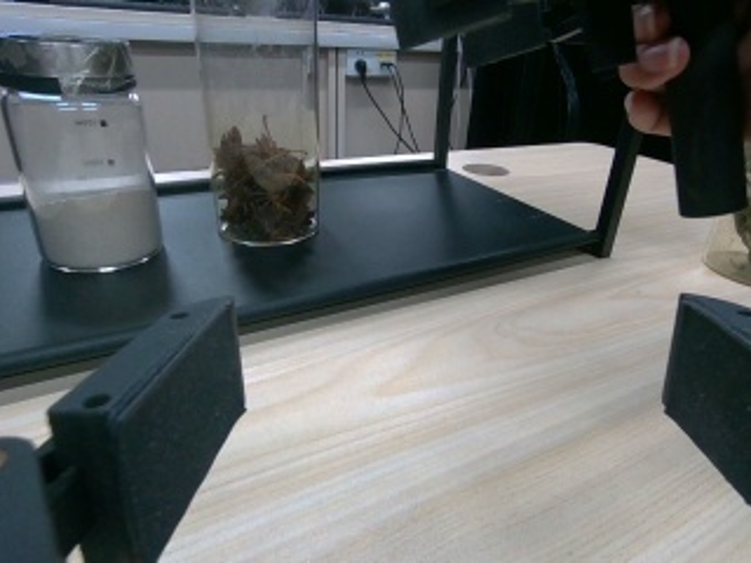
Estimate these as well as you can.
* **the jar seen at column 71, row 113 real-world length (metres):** 0.11
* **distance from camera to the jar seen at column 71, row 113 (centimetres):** 22
